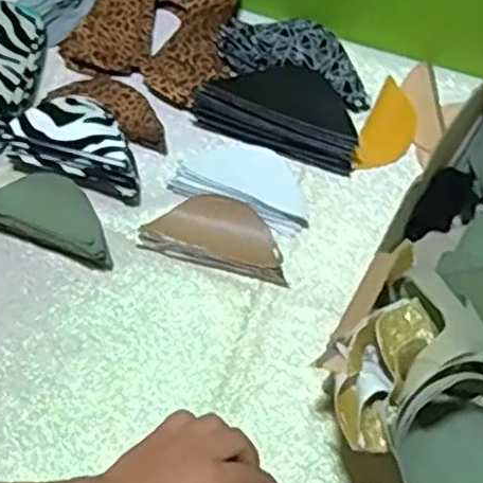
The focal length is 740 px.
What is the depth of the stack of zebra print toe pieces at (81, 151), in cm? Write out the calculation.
Edge pixels: (7, 133), (139, 177)
True size ≈ 12.2 cm
Size in pixels = √((139 - 7)² + (177 - 133)²) = 139 px
Depth = focal length · true size / size in pixels = 740 · 12.2 / 139 = 64.9 cm
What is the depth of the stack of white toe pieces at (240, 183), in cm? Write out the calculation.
Edge pixels: (174, 173), (308, 224)
True size ≈ 12.7 cm
Size in pixels = √((308 - 174)² + (224 - 173)²) = 143 px
Depth = focal length · true size / size in pixels = 740 · 12.7 / 143 = 65.7 cm
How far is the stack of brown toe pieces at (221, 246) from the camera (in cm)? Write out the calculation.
Edge pixels: (138, 234), (283, 272)
True size ≈ 12.9 cm
Size in pixels = √((283 - 138)² + (272 - 234)²) = 150 px
Depth = focal length · true size / size in pixels = 740 · 12.9 / 150 = 63.6 cm
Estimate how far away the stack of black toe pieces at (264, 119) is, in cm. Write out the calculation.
Edge pixels: (200, 89), (357, 143)
True size ≈ 15.1 cm
Size in pixels = √((357 - 200)² + (143 - 89)²) = 166 px
Depth = focal length · true size / size in pixels = 740 · 15.1 / 166 = 67.3 cm
